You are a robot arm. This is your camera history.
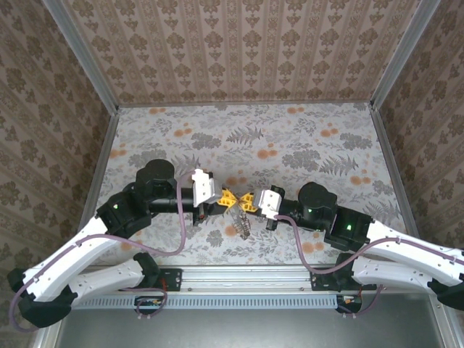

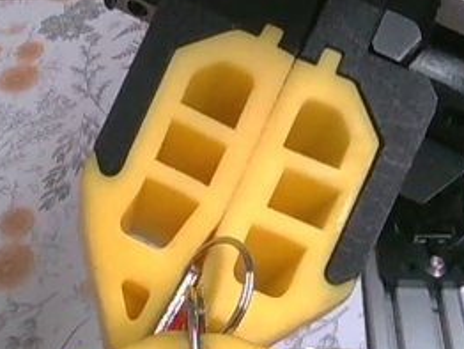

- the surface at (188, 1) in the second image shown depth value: 12.3cm
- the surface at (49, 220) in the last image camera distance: 53.5cm
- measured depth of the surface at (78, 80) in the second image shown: 64.4cm
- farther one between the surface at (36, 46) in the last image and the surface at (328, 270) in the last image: the surface at (36, 46) in the last image
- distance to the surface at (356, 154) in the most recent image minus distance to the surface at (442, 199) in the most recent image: -39.6cm
